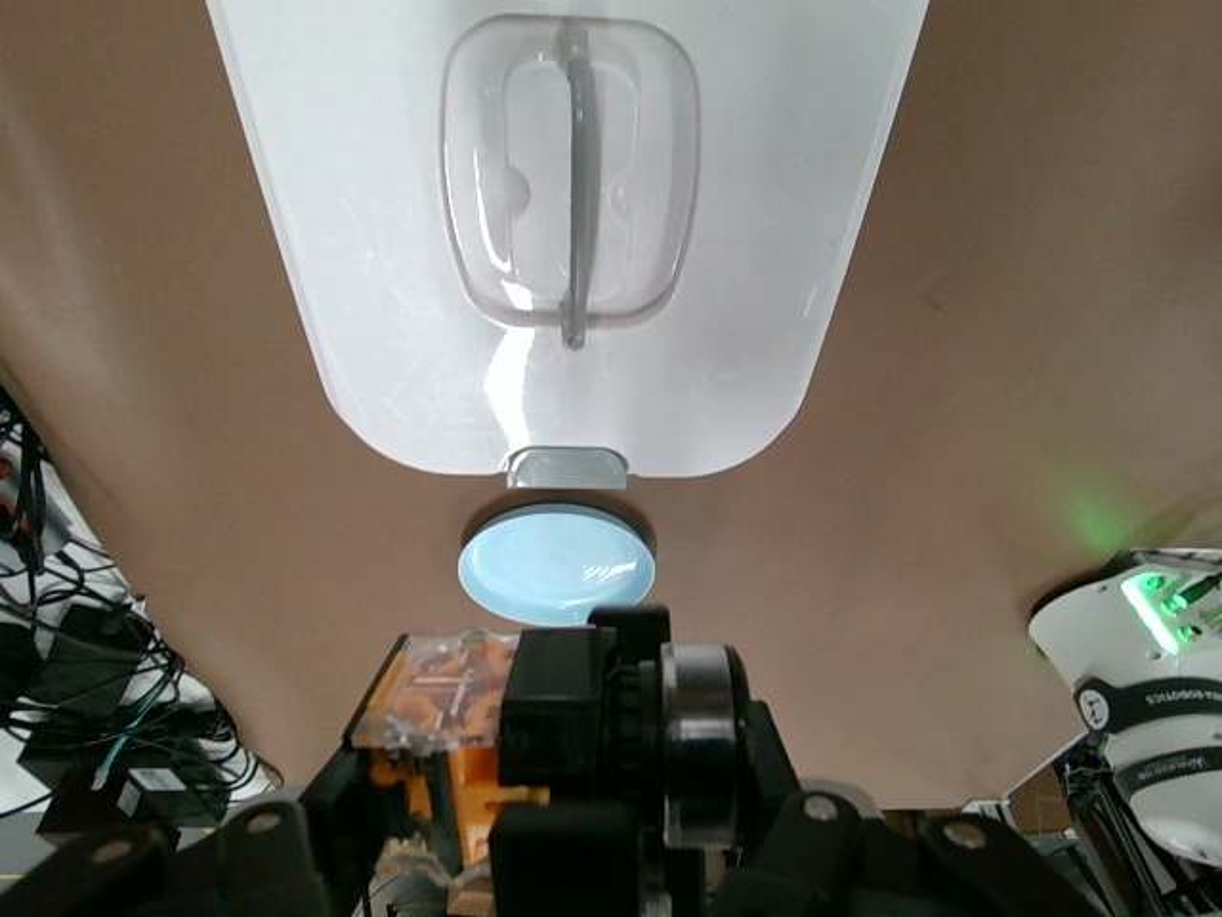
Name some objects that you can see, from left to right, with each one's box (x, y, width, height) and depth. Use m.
1. white plastic container: [210, 0, 716, 476]; 0.300 m
2. light blue plate: [458, 504, 197, 123]; 0.708 m

